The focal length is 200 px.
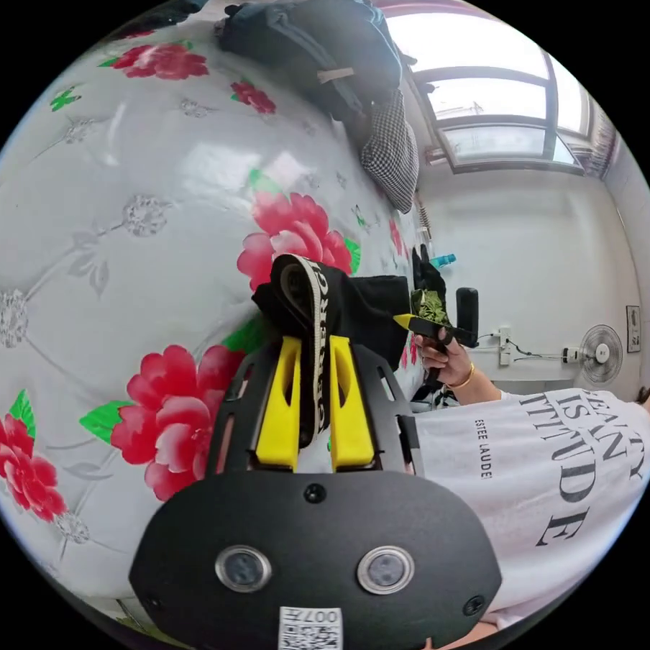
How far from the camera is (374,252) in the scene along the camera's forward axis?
41.5cm

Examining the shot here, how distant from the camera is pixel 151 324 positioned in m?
0.10

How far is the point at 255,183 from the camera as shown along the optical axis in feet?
0.55

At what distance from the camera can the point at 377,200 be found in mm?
490

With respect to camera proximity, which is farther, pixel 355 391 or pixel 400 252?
pixel 400 252

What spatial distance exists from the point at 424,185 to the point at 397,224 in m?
1.49

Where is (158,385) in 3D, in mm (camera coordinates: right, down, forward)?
(-105, 37, 97)

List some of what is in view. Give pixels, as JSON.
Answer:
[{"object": "checked pillow", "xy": [392, 151]}, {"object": "white tufted bed cover", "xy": [116, 201]}, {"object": "black pants", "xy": [371, 309]}]

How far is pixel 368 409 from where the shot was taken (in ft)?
0.25

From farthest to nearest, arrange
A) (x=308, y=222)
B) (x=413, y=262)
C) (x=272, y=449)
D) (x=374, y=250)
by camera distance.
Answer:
(x=413, y=262) → (x=374, y=250) → (x=308, y=222) → (x=272, y=449)

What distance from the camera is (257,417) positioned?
6.9 centimetres

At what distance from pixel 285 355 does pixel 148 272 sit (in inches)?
4.10

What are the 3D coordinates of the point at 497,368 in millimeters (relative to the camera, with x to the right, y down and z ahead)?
(1422, 333, 1284)

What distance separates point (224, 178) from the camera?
0.14m

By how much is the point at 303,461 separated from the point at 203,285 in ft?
0.65

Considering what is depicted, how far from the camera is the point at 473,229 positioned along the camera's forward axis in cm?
137.1

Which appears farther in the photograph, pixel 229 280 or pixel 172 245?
pixel 229 280

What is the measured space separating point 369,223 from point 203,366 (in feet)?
1.39
